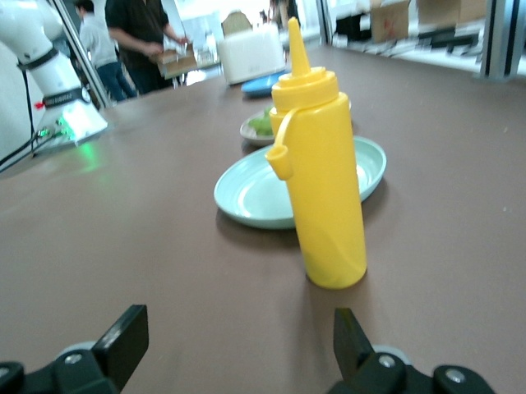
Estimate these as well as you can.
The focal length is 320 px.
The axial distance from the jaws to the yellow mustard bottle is 2.3 cm.
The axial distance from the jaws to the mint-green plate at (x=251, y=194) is 23.0 cm.
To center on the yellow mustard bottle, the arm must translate right.
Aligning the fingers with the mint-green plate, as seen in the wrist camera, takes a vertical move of 3.8 cm up.
